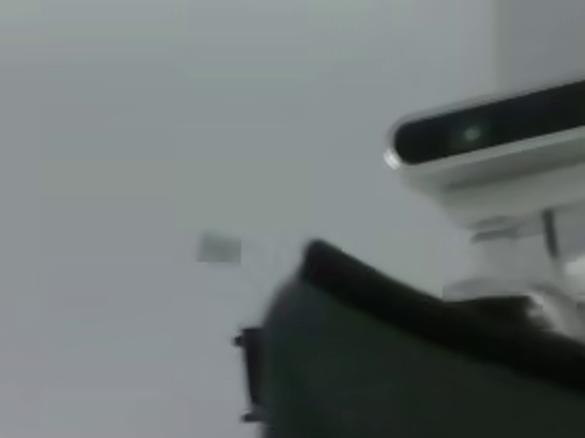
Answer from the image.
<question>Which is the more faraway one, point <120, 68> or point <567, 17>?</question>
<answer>Farther: point <567, 17></answer>
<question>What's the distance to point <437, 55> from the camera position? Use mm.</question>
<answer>The camera is 893 mm from point <437, 55>.</answer>
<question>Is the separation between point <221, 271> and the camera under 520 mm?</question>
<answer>No.</answer>
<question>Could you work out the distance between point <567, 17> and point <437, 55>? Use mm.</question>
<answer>The distance is about 436 mm.</answer>
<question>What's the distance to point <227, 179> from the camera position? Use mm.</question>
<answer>907 mm, roughly.</answer>
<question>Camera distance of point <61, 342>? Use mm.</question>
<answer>The depth is 921 mm.</answer>
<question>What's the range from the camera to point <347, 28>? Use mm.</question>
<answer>892 mm or so.</answer>
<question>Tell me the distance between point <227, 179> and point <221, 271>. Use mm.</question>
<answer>approx 66 mm</answer>
